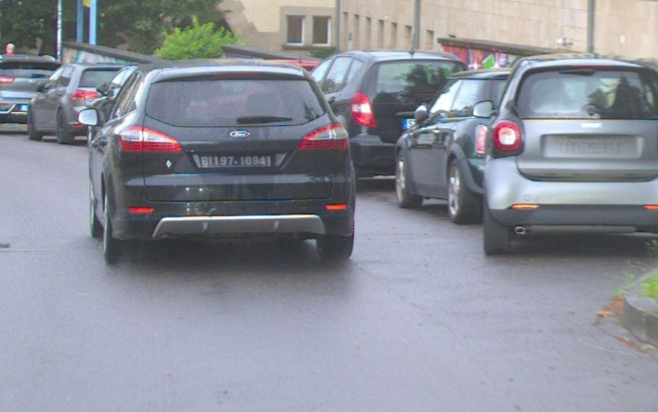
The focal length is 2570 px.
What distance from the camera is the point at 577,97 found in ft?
63.0

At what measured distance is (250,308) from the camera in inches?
605

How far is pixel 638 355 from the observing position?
12747 mm

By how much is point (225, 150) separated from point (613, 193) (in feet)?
10.9

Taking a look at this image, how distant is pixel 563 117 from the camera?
63.3 feet

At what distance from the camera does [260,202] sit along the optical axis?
17.5 metres

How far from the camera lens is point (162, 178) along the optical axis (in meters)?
17.6

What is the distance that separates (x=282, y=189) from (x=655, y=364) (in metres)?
5.47

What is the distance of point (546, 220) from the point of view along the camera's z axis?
63.2ft

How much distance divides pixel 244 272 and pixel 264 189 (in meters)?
0.58

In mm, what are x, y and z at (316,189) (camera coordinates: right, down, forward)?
(-82, -112, 17579)

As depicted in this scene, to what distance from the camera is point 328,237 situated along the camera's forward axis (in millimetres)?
18296

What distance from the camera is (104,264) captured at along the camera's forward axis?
1812cm

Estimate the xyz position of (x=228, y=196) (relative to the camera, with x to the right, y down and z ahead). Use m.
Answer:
(-0.69, -0.06, 17.55)

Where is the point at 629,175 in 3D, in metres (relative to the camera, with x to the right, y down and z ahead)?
(2.25, -0.23, 19.18)
